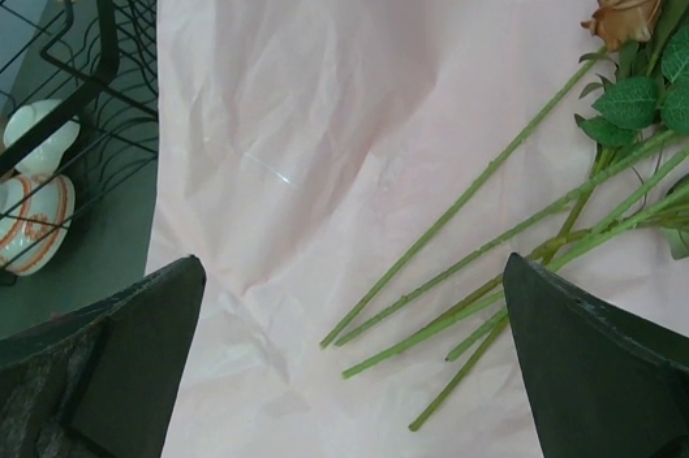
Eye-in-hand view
<question>To bring the paper @ <364, 37> to the green flower stem @ <529, 129>, should the robot move it toward the left or the right side of the image?</question>
<answer>right</answer>
<question>The paper @ <364, 37> is the goal: which vertical direction on screen gets the green flower stem @ <529, 129> there?</question>
<answer>up</answer>
